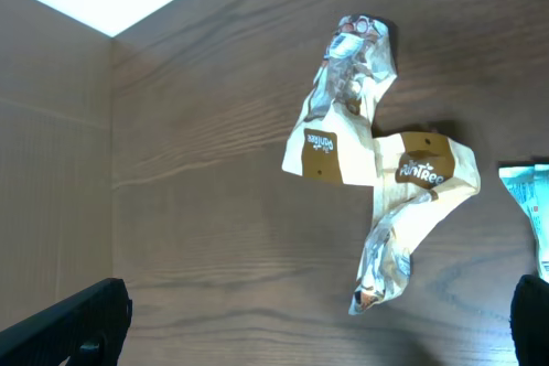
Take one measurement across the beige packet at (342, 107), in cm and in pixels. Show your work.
Actual span ≈ 21.8 cm
Edge pixels: (327, 181), (363, 15)
Span in the image = √((363 - 327)² + (181 - 15)²) = 170 px
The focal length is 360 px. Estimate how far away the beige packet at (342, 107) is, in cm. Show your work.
Distance = focal length × actual span / span in the image = 360 × 21.8 / 170 = 46.2 cm
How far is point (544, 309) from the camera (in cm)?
8.0
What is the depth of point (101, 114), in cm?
73.6
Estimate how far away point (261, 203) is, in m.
0.531
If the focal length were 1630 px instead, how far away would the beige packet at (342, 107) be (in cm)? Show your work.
Distance = focal length × actual span / span in the image = 1630 × 21.8 / 170 = 209.0 cm
